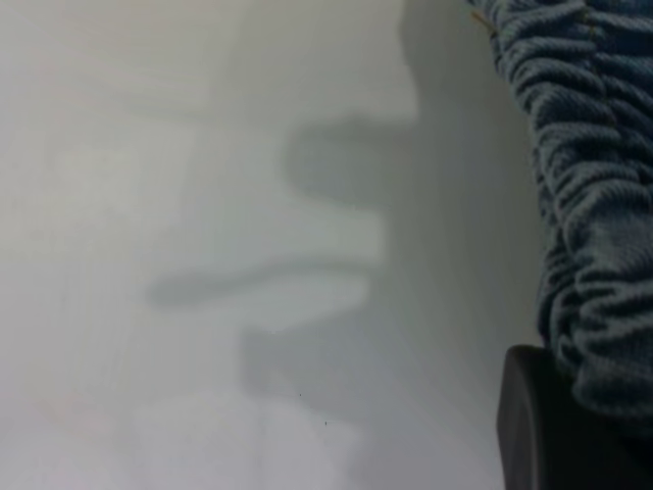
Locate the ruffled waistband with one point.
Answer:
[597,204]

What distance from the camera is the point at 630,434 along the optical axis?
9.7 centimetres

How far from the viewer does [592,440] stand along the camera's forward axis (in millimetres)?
94
